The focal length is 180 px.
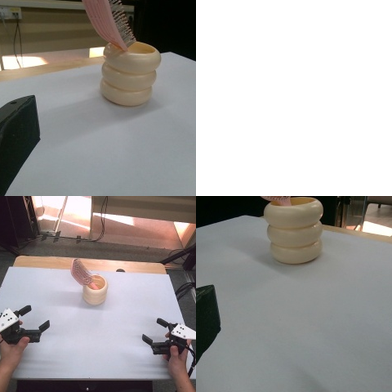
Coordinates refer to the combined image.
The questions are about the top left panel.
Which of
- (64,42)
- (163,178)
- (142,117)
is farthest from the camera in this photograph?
(64,42)

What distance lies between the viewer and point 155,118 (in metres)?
0.312

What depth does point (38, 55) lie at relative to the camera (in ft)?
5.516

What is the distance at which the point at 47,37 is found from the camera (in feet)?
5.125

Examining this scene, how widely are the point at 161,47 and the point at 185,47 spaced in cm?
20.2

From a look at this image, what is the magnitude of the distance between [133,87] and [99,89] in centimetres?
9.3

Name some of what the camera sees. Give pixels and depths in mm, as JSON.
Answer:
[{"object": "cream ribbed cup", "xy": [130, 76], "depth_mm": 302}, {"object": "pink hairbrush", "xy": [110, 20], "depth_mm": 238}]

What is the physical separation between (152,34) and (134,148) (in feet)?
4.577

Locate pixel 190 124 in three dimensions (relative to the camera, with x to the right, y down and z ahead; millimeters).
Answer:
(161, 46, 305)

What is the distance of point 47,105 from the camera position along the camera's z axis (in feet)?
1.056

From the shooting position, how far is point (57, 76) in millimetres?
420

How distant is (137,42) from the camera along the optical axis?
13.81 inches

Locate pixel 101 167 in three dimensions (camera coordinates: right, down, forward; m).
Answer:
(0.004, 0.085, 0.222)

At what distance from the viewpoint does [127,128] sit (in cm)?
28.5

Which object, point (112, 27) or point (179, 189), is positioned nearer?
point (179, 189)

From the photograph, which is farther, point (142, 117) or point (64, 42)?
point (64, 42)

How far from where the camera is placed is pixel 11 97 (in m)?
0.336

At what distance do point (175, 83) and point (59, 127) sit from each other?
1.014 ft
